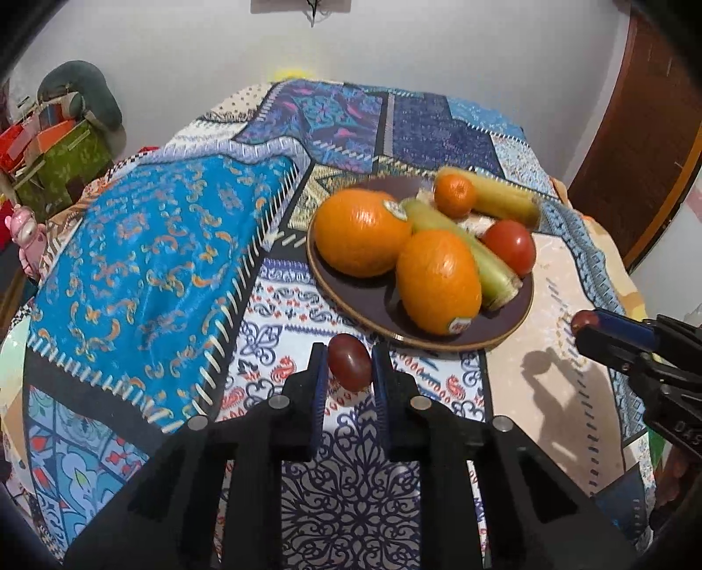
Query: Estimate the distance from the camera to the surface at [553, 453]. [metres]
Result: 0.119 meters
Query: camera to the surface at [434, 168] distance pls
[metres]
Result: 0.345 meters
Query: Please determine whether the surface at [330, 141] is closer to the camera than the surface at [489, 80].
Result: yes
Query: Guess how far the surface at [353, 211] is from the lens. [metres]
Result: 0.162 meters
Query: Camera-to-surface at [342, 457] range? [metres]
Result: 0.121 meters
Query: Could you work out the distance between the surface at [434, 168] and the surface at [368, 162]? [metres]
Result: 0.098 meters
Query: The surface at [368, 162] is how far from the camera? [metres]
Result: 0.323 meters
Query: Can you measure the surface at [353, 211] to the surface at [342, 457]? [metres]
Result: 0.142 meters
